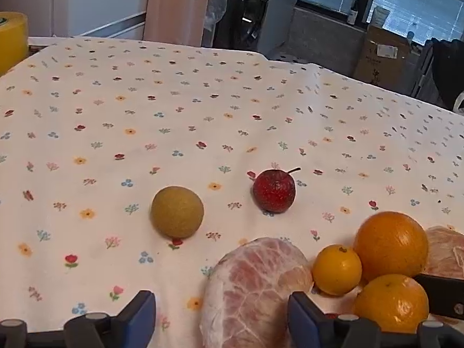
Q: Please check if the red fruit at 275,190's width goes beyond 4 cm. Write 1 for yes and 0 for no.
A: 0
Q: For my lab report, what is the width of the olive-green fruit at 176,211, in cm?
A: 2.7
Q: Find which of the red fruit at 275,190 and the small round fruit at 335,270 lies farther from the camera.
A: red fruit
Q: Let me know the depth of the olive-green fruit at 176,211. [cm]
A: 19.2
